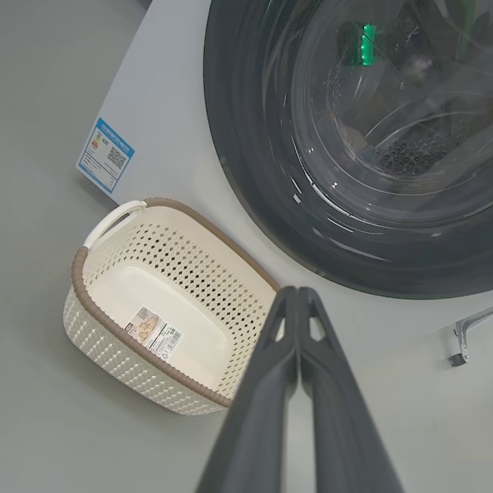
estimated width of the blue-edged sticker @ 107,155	7.0 centimetres
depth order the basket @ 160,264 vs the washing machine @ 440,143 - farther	the basket
